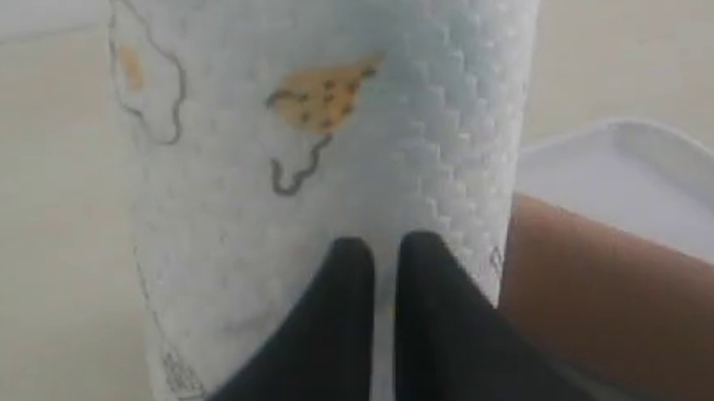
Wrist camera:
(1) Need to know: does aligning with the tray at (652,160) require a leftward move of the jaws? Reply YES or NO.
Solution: NO
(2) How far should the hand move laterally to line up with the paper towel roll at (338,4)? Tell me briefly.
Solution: It comes to 0.8cm to the left.
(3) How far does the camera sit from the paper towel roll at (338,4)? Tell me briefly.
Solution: It's roughly 11.4cm from the lens.
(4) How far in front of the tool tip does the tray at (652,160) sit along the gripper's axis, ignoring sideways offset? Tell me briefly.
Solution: Approx. 27.1cm.
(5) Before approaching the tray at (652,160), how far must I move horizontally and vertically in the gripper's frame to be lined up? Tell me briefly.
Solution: It's 13.2cm to the right and 9.2cm down.
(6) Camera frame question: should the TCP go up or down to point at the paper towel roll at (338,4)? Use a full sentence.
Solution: It has to go up to point at the paper towel roll at (338,4).
